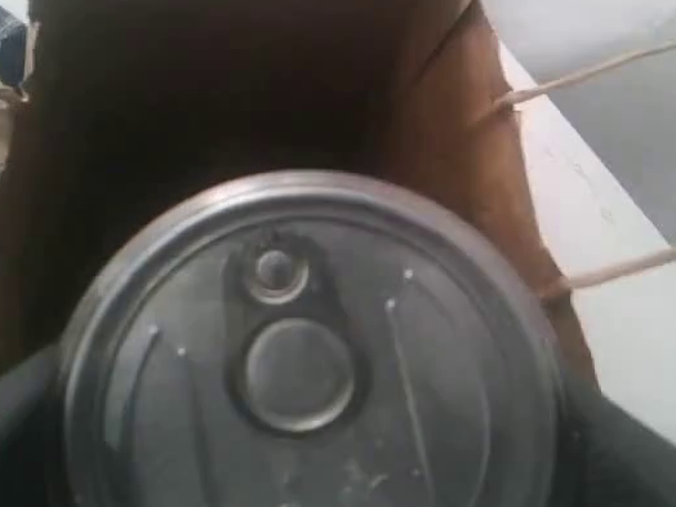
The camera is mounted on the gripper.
> Estimate the camera's range to point (x=569, y=17).
0.591 meters
> Need depth of point (x=308, y=137) from the camera.
0.355 meters
> Please tell me the depth of point (x=187, y=141) as seen from the camera.
0.327 meters
> Which sits closer to the camera, point (x=216, y=61) or point (x=649, y=257), in this frame?
point (x=216, y=61)
> What is the depth value of point (x=132, y=120)?
0.282 meters
> What depth does the camera see point (x=297, y=84) at?
0.307 meters
> Measure how far point (x=308, y=137) and point (x=187, y=141) are from each other.
0.069 meters
